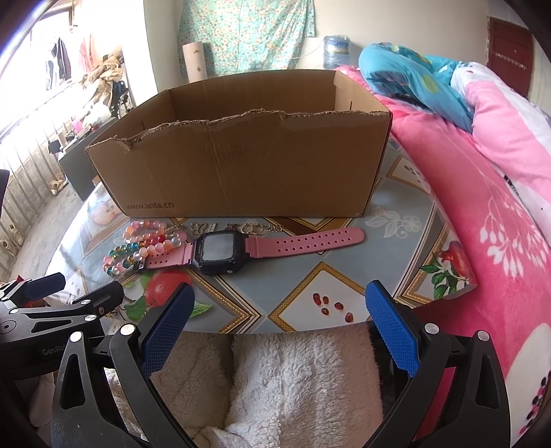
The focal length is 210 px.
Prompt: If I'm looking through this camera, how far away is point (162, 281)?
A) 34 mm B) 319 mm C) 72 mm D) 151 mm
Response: D

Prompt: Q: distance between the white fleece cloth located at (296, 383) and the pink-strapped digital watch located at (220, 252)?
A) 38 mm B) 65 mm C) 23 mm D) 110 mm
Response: D

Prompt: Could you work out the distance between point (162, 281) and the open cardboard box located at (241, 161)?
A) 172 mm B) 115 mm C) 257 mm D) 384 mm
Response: B

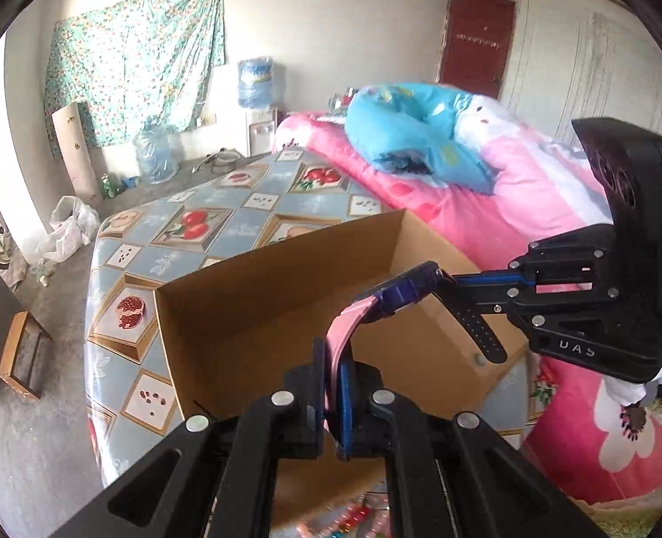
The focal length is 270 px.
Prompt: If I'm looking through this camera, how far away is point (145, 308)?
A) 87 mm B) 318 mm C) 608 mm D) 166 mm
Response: B

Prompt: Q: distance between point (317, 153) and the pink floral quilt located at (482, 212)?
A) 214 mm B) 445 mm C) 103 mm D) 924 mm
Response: B

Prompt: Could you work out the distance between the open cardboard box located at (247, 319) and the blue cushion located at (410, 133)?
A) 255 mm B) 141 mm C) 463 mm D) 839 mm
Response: C

